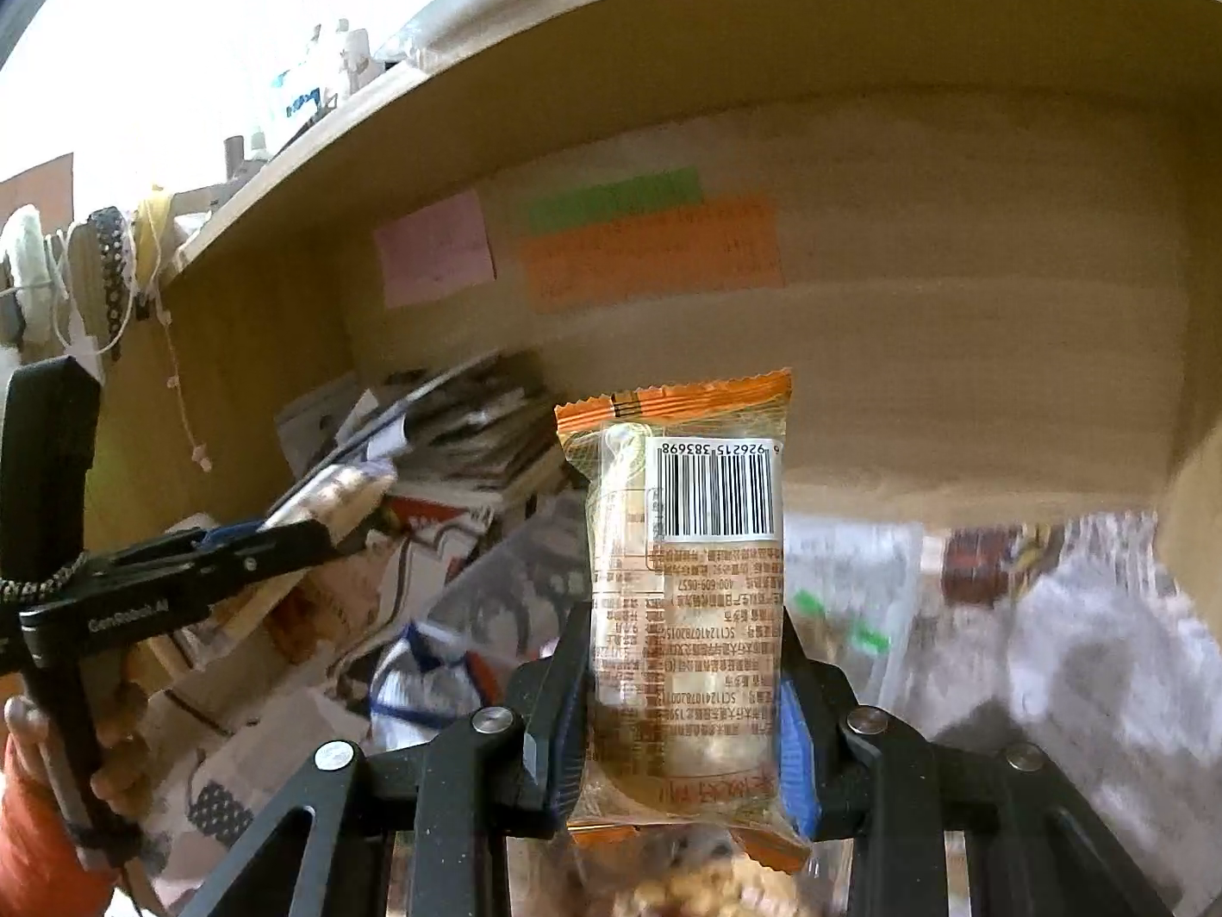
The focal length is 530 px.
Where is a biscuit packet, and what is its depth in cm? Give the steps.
Pixel: (682, 466)
Edges: (592, 624), (781, 618)
Span in pixels = √((781 − 592)² + (624 − 618)²) = 189 px
Real span ≈ 3.6 cm
Distance from the camera = focal length × real span ÷ span in pixels = 530 × 3.6 ÷ 189 = 10.1 cm
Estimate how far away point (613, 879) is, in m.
0.176
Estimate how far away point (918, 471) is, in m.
0.374
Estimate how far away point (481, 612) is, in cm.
31.7
